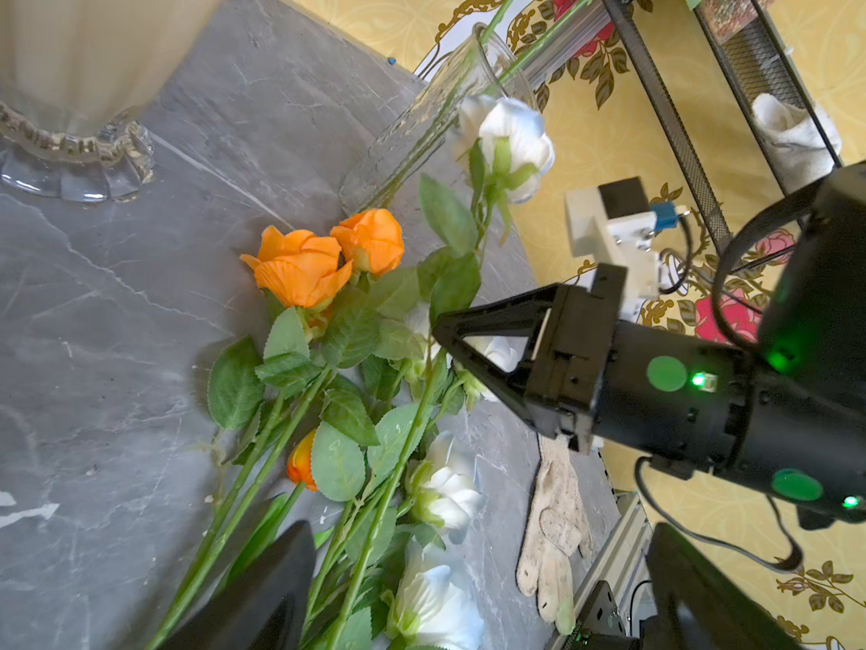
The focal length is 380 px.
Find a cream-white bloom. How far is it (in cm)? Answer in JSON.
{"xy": [433, 610], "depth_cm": 24.7}
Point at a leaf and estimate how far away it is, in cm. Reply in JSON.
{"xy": [234, 391], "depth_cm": 24.5}
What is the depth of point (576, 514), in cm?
49.2
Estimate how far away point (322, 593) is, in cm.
24.4
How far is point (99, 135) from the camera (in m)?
0.21
